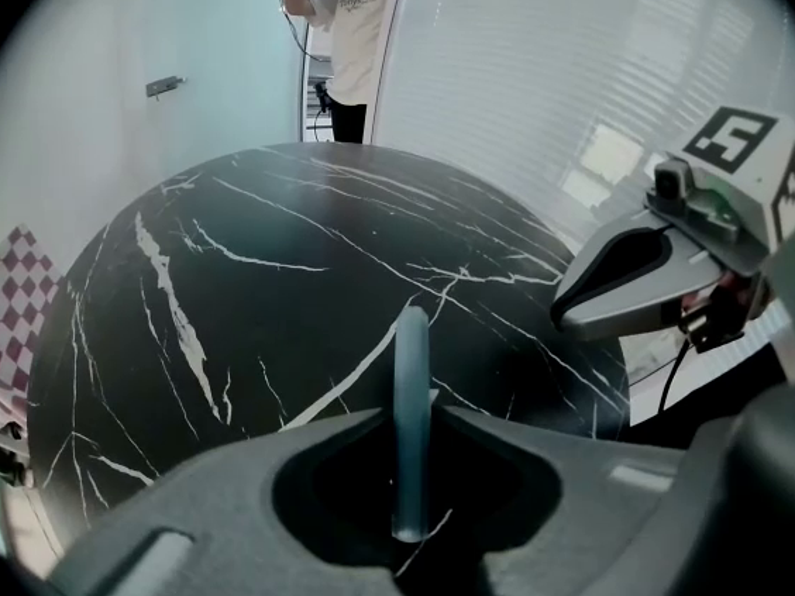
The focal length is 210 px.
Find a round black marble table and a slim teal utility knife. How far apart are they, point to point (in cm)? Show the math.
Round black marble table: pixel (245, 302), depth ≈ 14.1 cm
Slim teal utility knife: pixel (409, 374), depth ≈ 9.3 cm
Gap in the image plane ≈ 13.1 cm
Depth gap = 14.1 - 9.3 = 4.8 cm
Straight-line distance = sqrt(gap in the image plane^2 + depth gap^2) = sqrt(13.1^2 + 4.8^2) = 14.0 cm
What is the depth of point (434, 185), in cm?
39.5
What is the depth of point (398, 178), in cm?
37.7
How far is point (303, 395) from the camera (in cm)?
11.2
